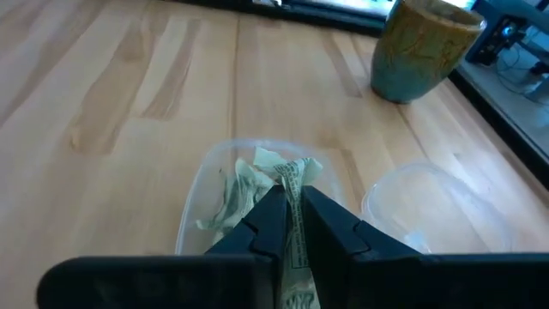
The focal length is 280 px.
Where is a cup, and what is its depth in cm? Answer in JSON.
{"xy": [431, 31], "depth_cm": 28.7}
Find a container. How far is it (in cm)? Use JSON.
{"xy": [204, 197], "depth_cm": 21.3}
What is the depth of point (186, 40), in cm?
37.1
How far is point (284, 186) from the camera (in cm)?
10.4
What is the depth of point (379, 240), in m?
0.066
